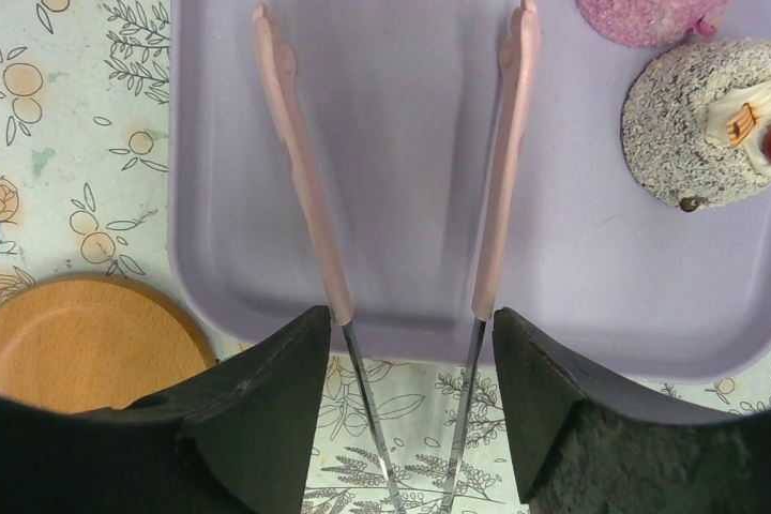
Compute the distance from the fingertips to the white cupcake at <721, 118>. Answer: About 10.9 cm.
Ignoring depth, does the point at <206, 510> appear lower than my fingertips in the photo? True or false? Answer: True.
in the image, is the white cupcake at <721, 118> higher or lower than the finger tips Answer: Higher.
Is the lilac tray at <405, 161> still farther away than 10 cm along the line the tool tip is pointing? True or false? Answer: False.
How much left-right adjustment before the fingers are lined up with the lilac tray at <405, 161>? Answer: 0.2 cm to the left.
